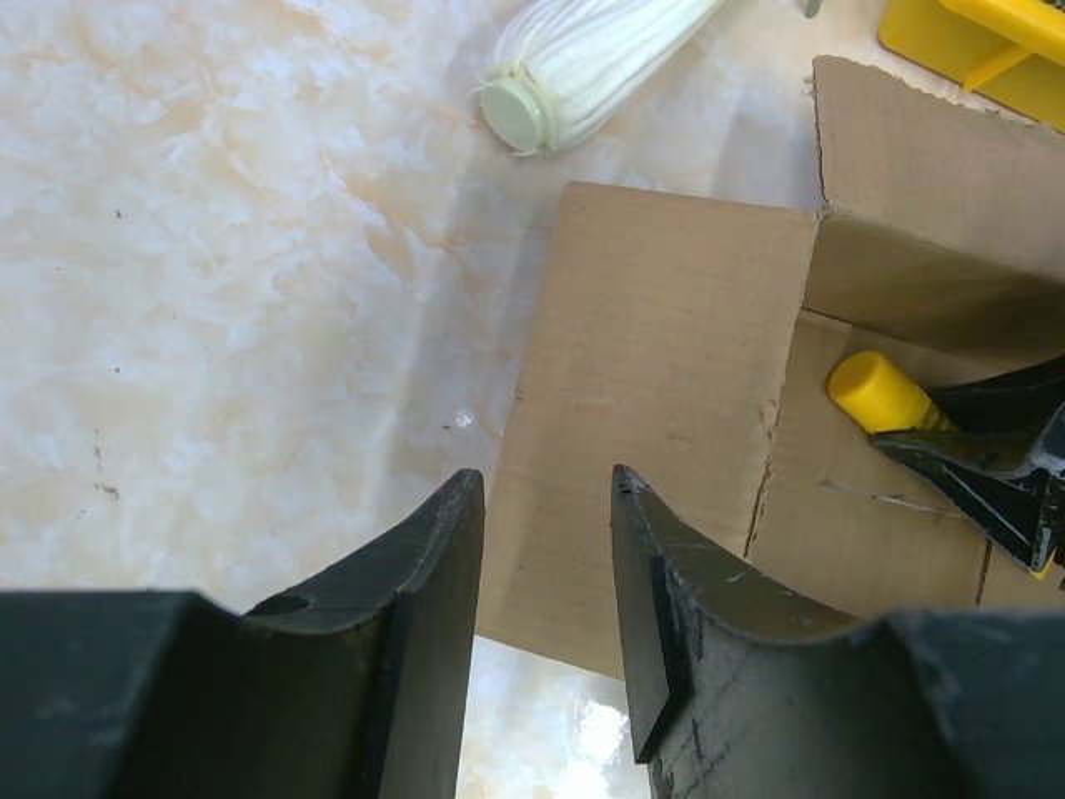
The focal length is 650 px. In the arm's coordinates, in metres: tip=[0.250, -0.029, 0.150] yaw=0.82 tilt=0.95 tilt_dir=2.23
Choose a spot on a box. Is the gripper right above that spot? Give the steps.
Box: at (696, 320)
Where the gripper would land: (509, 473)
Error right in the picture ≈ 0.056 m
Error up in the picture ≈ 0.047 m
Picture right, in the arm's axes = (cos(yaw), sin(yaw)) = (cos(0.82), sin(0.82)) = (0.682, 0.731)
Picture up, in the arm's axes = (-sin(yaw), cos(yaw)) = (-0.731, 0.682)
Move = error right × picture right + error up × picture up = 0.056 × (0.682, 0.731) + 0.047 × (-0.731, 0.682) = (0.004, 0.073) m
Target = tip + move = (0.250, -0.029) + (0.004, 0.073) = (0.254, 0.044) m
Distance to move = √(0.004² + 0.073²) = 0.073 m
Lined up (within 0.02 m)? 0.073 ≥ 0.02, so no
